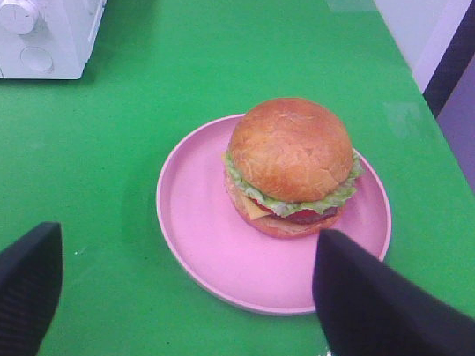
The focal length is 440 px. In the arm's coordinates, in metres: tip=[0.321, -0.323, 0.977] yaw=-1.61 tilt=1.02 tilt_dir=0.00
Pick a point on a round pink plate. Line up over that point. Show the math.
Round pink plate: at (202, 228)
Going straight down, the gripper lands: below the image
Gap right in the image ~ -0.003 m
Gap up in the image ~ 0.139 m
Image right, in the arm's axes = (cos(yaw), sin(yaw)) = (cos(-1.61), sin(-1.61)) = (-0.039, -0.999)
Image up, in the arm's axes = (-sin(yaw), cos(yaw)) = (0.999, -0.039)
Move = gap right * image right + gap up * image up = -0.003 * (-0.039, -0.999) + 0.139 * (0.999, -0.039) = (0.139, -0.002) m
Goal = tip + move = (0.321, -0.323) + (0.139, -0.002) = (0.460, -0.325) m
Length of the move = sqrt(0.139**2 + (-0.002)**2) = 0.139 m
Lined up to begin with (within 0.02 m)? 0.139 >= 0.02, so no
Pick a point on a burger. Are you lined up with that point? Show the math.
Burger: at (290, 153)
Going straight down, the gripper lands: below the image
Gap right in the image ~ 0.068 m
Gap up in the image ~ 0.164 m
Image right, in the arm's axes = (cos(yaw), sin(yaw)) = (cos(-1.61), sin(-1.61)) = (-0.039, -0.999)
Image up, in the arm's axes = (-sin(yaw), cos(yaw)) = (0.999, -0.039)
Move = gap right * image right + gap up * image up = 0.068 * (-0.039, -0.999) + 0.164 * (0.999, -0.039) = (0.161, -0.074) m
Goal = tip + move = (0.321, -0.323) + (0.161, -0.074) = (0.482, -0.397) m
Length of the move = sqrt(0.161**2 + (-0.074)**2) = 0.177 m
Lined up (within 0.02 m)? 0.177 >= 0.02, so no
